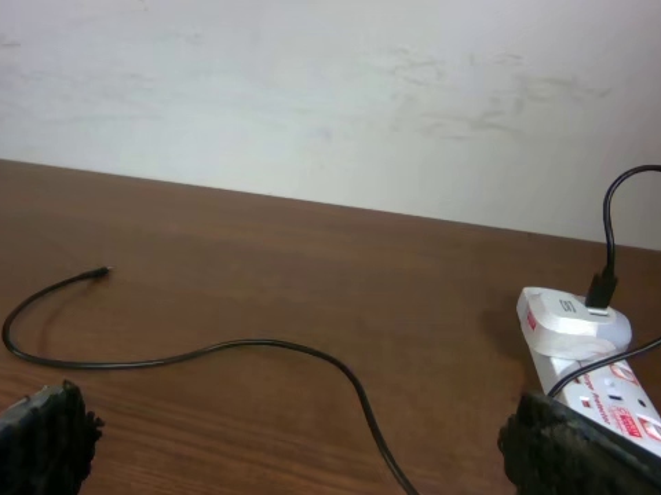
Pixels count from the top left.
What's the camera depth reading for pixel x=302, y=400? Its depth is about 31.8 centimetres.
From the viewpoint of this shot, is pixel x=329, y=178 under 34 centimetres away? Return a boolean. False
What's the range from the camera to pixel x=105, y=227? Estimated at 51.3 centimetres.
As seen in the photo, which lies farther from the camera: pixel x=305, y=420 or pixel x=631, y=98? Pixel x=631, y=98 is farther.
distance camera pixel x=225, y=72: Pixel x=225, y=72 sits about 57.1 centimetres away.
